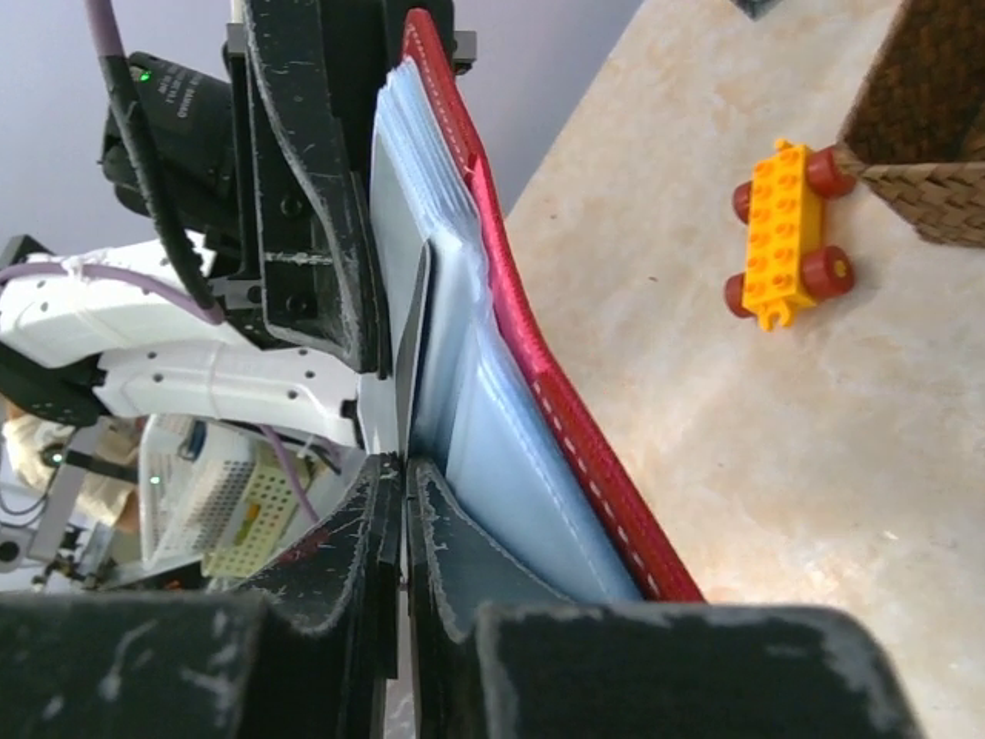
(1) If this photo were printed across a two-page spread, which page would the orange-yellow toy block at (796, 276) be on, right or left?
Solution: right
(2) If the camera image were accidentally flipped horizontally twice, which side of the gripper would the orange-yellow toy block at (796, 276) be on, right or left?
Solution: right
